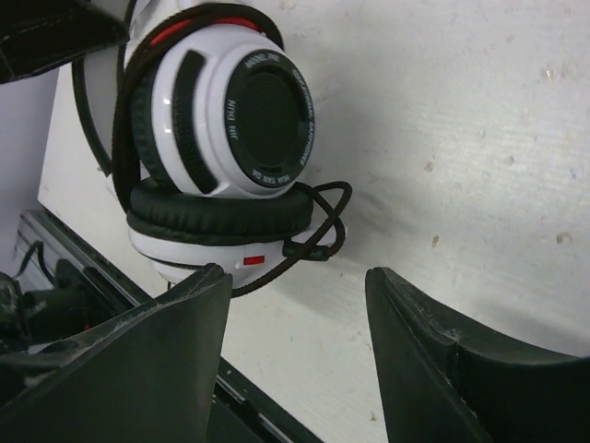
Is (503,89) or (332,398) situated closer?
(503,89)

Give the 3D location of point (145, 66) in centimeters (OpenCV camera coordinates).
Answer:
(-6.9, -7.1, 18.4)

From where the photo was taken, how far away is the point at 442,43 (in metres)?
0.23

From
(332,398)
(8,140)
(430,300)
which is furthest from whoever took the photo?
(8,140)

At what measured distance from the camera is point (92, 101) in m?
0.28

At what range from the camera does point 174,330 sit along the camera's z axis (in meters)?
0.09

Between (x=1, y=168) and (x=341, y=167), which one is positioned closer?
(x=341, y=167)

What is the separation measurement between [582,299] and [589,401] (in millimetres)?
177

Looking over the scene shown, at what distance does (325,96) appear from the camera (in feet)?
0.93

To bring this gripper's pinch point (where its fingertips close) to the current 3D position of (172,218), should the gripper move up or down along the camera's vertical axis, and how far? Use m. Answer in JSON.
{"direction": "up", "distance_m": 0.019}

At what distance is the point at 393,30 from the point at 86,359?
0.26 metres

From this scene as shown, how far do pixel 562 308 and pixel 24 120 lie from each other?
748mm

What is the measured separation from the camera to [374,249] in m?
0.25

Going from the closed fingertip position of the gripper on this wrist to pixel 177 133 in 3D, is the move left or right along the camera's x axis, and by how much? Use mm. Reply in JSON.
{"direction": "left", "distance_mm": 51}

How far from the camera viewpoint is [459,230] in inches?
8.58

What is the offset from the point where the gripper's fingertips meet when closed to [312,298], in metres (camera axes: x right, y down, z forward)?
(0.012, 0.036, 0.132)

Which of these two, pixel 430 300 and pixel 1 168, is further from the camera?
pixel 1 168

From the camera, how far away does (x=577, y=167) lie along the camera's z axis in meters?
0.18

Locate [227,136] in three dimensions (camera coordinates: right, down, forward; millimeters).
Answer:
(-29, -37, 176)

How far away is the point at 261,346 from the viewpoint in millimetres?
311

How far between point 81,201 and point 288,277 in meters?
0.38

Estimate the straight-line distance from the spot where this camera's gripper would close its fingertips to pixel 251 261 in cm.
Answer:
4.9

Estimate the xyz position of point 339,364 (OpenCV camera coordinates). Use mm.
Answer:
(30, 94, 264)

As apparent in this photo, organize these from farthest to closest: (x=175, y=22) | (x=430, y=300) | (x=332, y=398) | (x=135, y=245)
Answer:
(x=332, y=398) > (x=135, y=245) > (x=175, y=22) > (x=430, y=300)

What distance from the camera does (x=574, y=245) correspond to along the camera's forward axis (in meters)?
0.18

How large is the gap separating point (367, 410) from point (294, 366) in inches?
2.44

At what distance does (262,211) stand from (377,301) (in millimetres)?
83
